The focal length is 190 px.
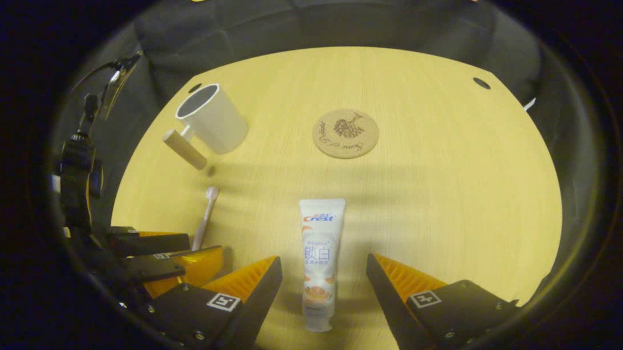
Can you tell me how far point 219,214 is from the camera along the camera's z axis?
8.42 inches

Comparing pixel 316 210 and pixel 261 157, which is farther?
pixel 261 157

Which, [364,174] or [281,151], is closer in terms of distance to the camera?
[364,174]

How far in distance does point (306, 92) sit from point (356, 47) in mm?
280

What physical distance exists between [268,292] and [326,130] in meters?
0.222

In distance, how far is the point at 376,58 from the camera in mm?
329

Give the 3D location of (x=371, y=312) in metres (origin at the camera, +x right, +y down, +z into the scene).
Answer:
(0.058, 0.162, 0.130)

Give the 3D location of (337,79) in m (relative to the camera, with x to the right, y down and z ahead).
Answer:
(0.046, -0.209, 0.303)

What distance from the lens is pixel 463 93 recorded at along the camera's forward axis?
232 millimetres

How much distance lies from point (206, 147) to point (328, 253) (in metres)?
0.270

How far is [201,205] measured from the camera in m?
0.226

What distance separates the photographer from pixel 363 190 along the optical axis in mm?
197

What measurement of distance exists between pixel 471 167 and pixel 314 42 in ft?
1.873

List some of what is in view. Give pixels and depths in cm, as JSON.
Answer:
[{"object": "bare coaster", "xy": [345, 134], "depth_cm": 23.4}, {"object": "flat toothpaste", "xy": [320, 256], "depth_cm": 15.0}]

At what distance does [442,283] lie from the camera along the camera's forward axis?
0.072 metres

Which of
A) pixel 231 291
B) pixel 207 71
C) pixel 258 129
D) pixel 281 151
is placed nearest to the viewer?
pixel 231 291

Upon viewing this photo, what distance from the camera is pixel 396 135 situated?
0.221m

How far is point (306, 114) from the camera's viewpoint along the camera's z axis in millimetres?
266
